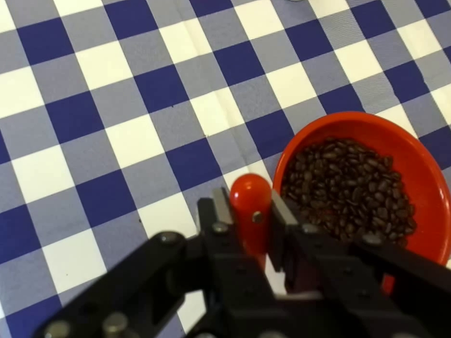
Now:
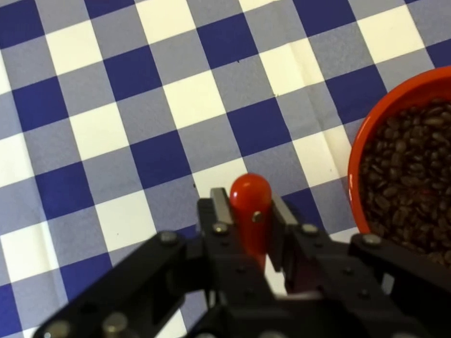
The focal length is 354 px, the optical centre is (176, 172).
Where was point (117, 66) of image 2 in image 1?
[60, 110]
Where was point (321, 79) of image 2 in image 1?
[241, 122]
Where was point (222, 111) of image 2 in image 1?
[161, 151]
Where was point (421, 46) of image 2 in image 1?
[314, 94]
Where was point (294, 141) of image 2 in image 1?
[225, 175]
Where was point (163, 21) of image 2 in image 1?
[102, 70]
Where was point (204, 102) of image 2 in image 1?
[144, 143]
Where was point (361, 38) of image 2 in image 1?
[270, 88]
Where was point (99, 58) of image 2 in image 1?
[40, 102]
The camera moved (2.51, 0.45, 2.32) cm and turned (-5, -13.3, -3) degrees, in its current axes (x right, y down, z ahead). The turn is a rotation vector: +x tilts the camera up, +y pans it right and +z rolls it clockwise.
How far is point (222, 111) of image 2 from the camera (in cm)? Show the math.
Match in image 1: (161, 151)
Lens distortion: small
Without the rotation = (161, 151) rotated by (5, 13.3, 3) degrees = (246, 120)
Disparity in x = 246 − 222 = 24 px
Pixels from centre = 246 − 176 = 70 px
Depth = (focal length × move right − pixels from centre × move ahead) ÷ disparity = (354 × 2.51 − 70 × 2.32) ÷ 24 = (888.54 − 162.4) ÷ 24 = 726.14 ÷ 24 = 30.3 cm
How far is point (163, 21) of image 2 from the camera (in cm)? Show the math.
Match in image 1: (102, 70)
Lens distortion: small
Without the rotation = (102, 70) rotated by (5, 13.3, 3) degrees = (191, 36)
Disparity in x = 191 − 163 = 28 px
Pixels from centre = 191 − 176 = 15 px
Depth = (focal length × move right − pixels from centre × move ahead) ÷ disparity = (354 × 2.51 − 15 × 2.32) ÷ 28 = (888.54 − 34.8) ÷ 28 = 853.74 ÷ 28 = 30.5 cm
